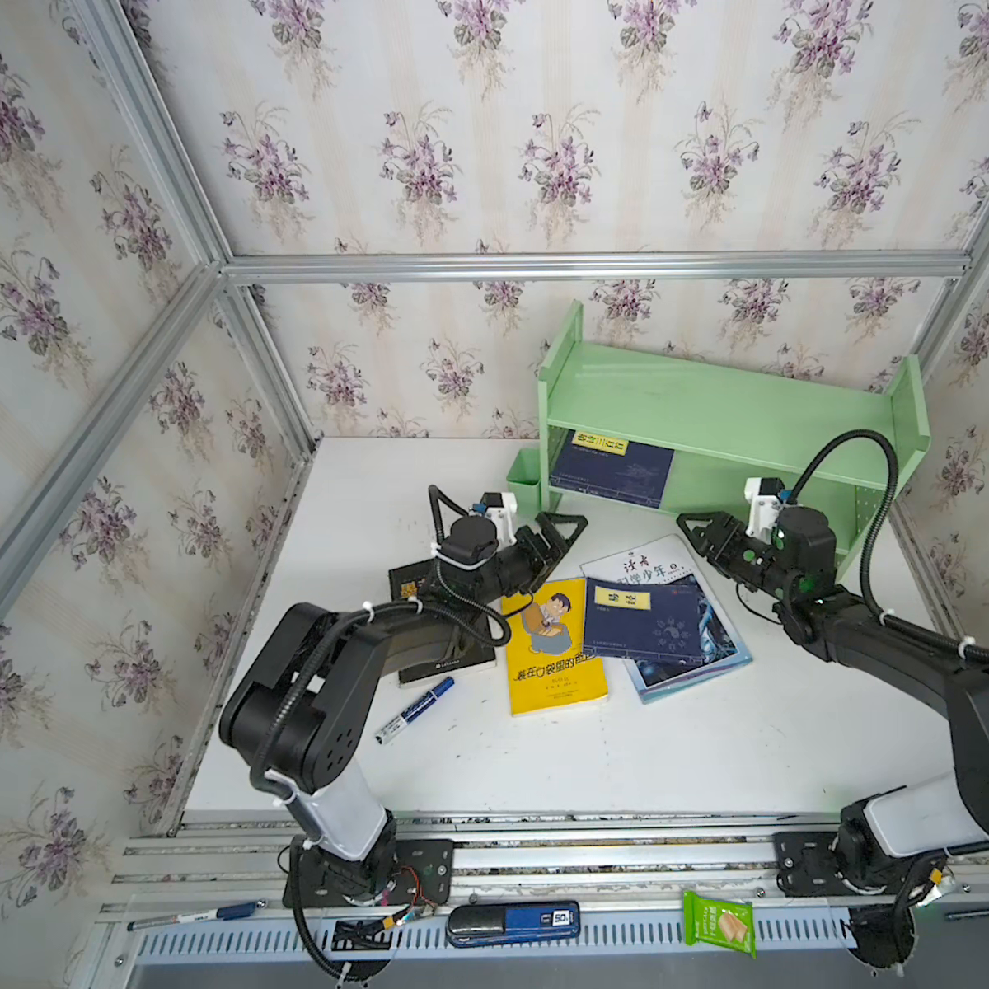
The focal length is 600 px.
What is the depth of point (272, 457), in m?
1.156
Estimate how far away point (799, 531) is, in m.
0.688
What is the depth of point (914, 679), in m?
0.545
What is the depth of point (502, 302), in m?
1.085
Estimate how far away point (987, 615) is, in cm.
98.4
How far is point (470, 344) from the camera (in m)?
1.137
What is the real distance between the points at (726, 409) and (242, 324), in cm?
81.3
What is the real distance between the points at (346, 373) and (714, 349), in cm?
71.7
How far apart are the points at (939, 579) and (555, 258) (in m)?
0.893
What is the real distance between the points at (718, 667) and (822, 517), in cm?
32.5
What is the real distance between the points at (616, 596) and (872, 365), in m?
0.687
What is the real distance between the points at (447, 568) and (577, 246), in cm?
60.3
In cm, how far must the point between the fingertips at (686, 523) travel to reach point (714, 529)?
8.6
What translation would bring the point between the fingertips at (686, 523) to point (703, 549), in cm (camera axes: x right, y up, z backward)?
0.7, -3.1, 8.2
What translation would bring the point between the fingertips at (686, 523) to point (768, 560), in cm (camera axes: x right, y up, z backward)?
8.3, -4.2, 11.2
